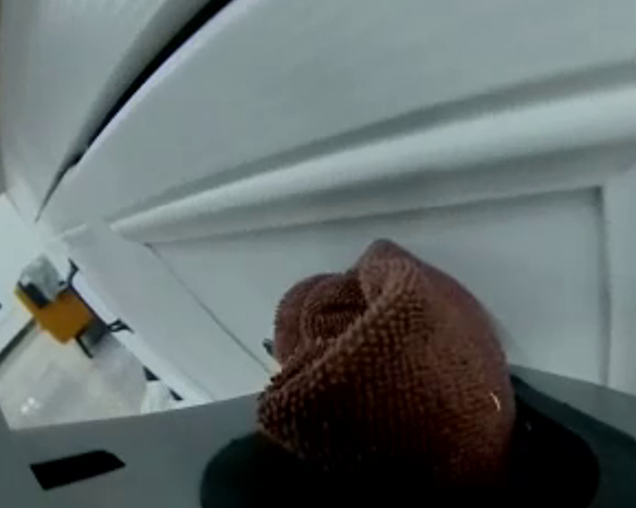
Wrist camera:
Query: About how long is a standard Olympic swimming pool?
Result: An Olympic swimming pool is 50 metres long.
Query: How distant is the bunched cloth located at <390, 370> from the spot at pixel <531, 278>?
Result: 0.036 meters
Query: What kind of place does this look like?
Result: Indoors, beside a white panelled surface
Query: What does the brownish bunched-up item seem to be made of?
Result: It looks like soft, nubby terry or microfiber fabric.
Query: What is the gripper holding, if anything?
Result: A reddish-brown cloth
